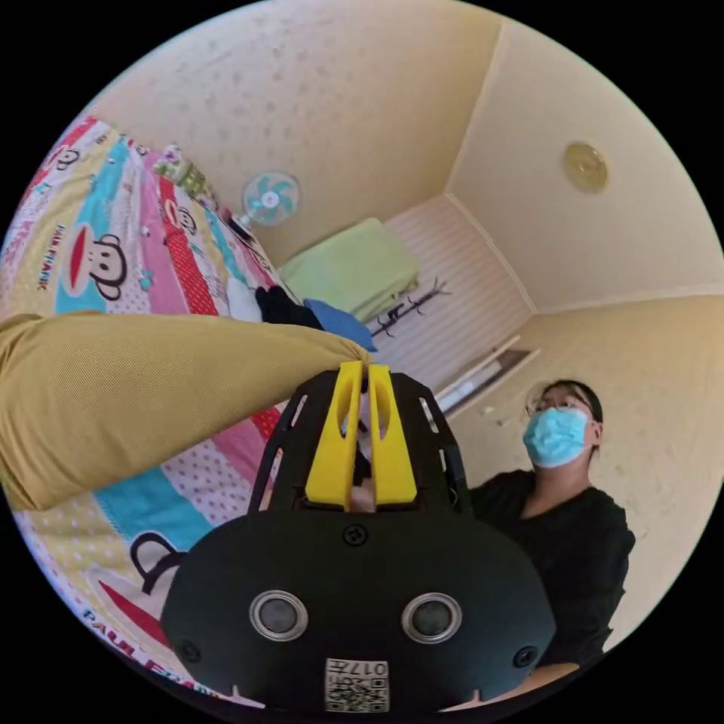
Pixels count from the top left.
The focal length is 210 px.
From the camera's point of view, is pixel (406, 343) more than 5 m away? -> No
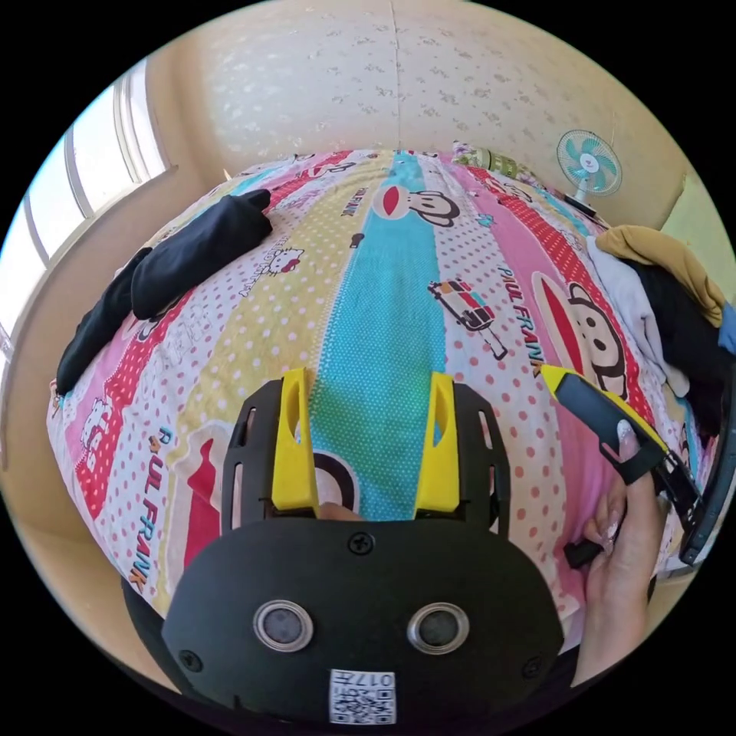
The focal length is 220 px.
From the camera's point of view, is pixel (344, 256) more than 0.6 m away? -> No
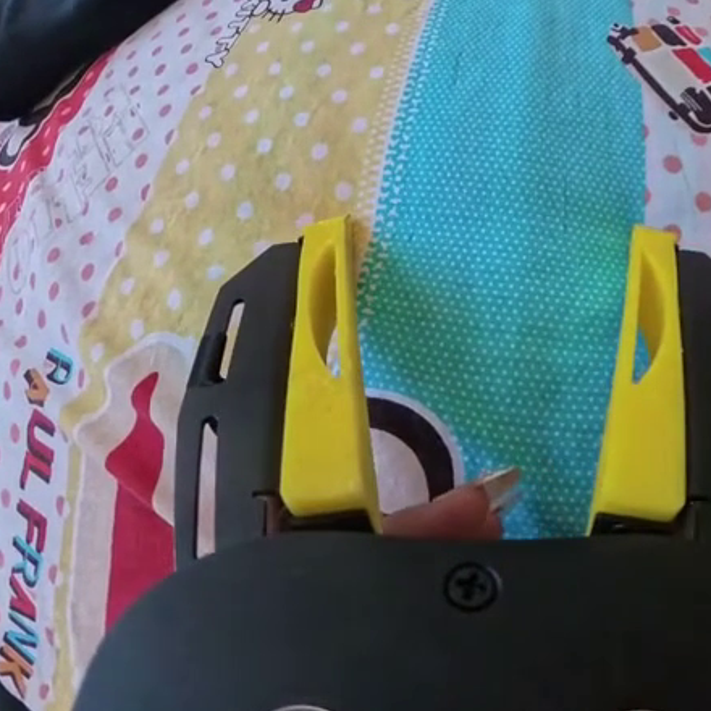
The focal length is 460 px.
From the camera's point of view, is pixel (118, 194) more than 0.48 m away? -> No
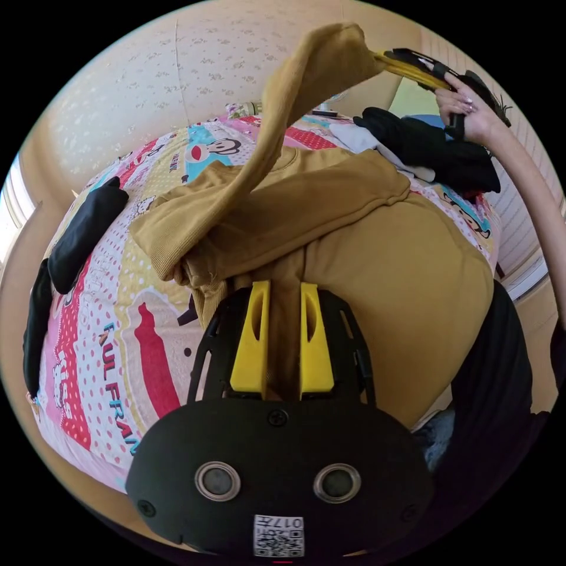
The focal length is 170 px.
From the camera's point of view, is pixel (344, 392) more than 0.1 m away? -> No
